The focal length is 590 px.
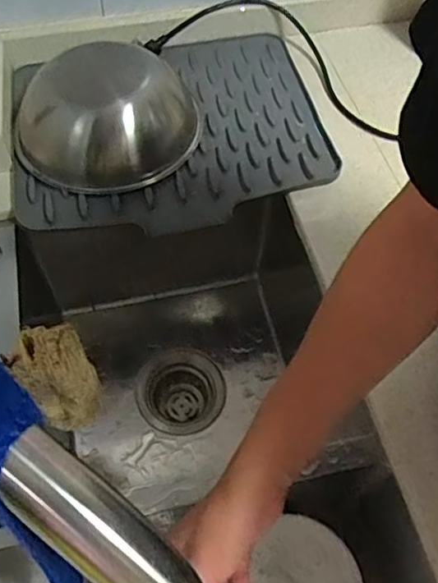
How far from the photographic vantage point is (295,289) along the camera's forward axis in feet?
2.749

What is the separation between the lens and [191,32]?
0.753m

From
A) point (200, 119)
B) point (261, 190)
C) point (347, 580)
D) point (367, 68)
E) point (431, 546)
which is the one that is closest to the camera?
point (431, 546)

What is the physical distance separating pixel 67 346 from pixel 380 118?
456 mm

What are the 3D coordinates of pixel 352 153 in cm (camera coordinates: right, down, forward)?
(15.2, -15.7, 67.3)

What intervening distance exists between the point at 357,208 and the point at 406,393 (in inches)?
8.56

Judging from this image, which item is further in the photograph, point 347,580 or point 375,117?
point 375,117

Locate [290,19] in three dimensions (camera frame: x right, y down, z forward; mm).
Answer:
(96, -367, 784)

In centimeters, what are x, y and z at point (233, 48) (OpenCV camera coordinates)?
(1.9, -32.1, 76.7)

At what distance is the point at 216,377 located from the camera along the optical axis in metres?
0.752

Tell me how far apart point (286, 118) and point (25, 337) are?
397 millimetres

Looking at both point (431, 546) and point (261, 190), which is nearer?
point (431, 546)

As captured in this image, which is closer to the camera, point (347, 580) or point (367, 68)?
point (347, 580)

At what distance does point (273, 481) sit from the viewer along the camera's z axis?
0.418 m

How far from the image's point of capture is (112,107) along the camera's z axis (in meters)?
0.597

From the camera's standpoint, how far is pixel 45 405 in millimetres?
539

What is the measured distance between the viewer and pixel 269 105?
72.1 centimetres

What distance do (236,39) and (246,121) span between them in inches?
5.86

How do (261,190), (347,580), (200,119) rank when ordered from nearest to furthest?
(347,580)
(261,190)
(200,119)

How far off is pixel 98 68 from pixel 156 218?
17.9 cm

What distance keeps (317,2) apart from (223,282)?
15.57 inches

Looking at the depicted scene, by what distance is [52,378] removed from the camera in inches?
20.01

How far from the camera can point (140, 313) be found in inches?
31.08
